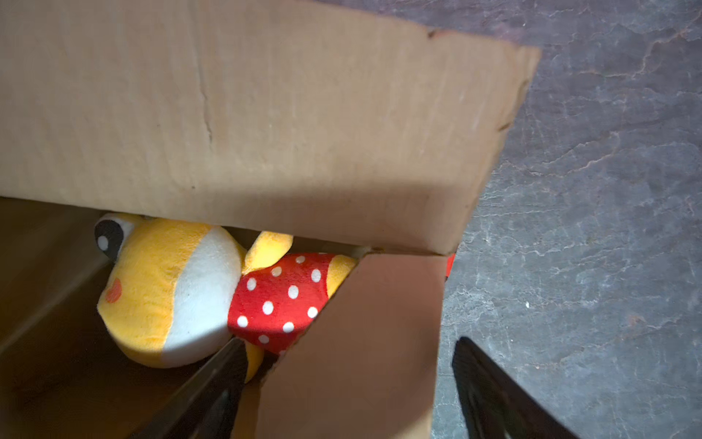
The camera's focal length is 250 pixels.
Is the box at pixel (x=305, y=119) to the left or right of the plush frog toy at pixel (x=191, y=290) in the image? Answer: right
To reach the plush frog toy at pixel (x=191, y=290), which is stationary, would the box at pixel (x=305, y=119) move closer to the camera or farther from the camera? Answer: farther
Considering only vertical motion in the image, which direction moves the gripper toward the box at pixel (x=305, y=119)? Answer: up
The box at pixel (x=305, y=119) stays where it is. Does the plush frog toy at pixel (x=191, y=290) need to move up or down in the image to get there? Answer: up
